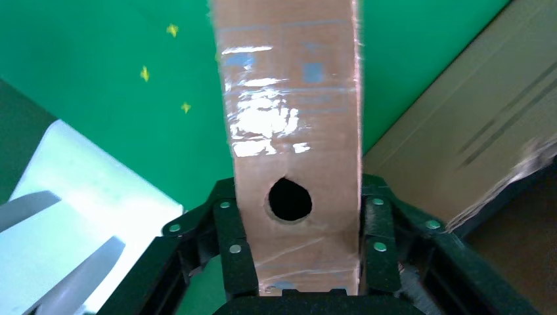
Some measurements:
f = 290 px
**Estimate how far from the lens the spot at pixel [267, 303] is. Measure in centimetres. Just the number.**
7.3

